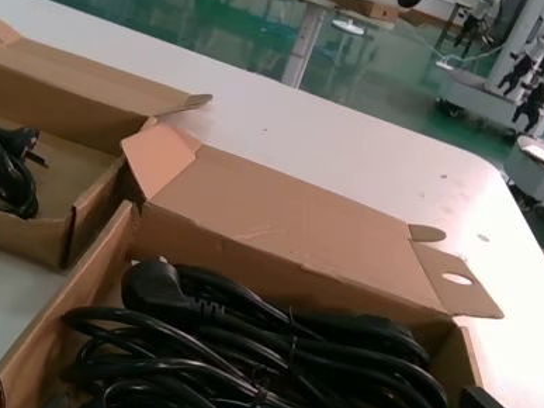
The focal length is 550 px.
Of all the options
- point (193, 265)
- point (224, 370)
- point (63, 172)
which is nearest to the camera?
point (224, 370)

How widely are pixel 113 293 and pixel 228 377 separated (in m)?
0.121

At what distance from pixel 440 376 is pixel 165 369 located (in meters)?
0.198

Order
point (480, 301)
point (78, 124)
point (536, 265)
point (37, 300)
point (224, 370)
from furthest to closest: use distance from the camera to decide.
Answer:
point (536, 265) → point (78, 124) → point (480, 301) → point (37, 300) → point (224, 370)

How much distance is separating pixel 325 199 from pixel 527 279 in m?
0.225

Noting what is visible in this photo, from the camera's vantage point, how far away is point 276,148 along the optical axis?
64.9 cm

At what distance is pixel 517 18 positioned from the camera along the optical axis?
3152 mm

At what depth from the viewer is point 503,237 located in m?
0.643

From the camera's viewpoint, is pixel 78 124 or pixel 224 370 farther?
pixel 78 124

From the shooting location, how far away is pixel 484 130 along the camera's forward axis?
133.25 inches

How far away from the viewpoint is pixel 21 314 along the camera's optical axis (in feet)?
1.093

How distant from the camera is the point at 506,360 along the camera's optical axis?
45.0 cm

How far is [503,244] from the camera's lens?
62.5 centimetres

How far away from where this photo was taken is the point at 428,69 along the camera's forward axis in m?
4.270

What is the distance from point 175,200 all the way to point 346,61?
3.639m

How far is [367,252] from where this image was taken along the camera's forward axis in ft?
1.489

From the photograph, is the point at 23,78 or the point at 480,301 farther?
the point at 23,78

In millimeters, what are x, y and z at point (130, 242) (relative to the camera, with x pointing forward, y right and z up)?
(390, -101, -27)

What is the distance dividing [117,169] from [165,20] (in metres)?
3.300

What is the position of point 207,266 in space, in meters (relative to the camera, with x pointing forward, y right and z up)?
(0.393, -0.046, -0.044)

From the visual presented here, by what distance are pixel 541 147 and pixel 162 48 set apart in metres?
1.941

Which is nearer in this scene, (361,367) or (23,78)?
(361,367)

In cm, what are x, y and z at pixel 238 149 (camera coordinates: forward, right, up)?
(61.4, -3.8, 6.1)
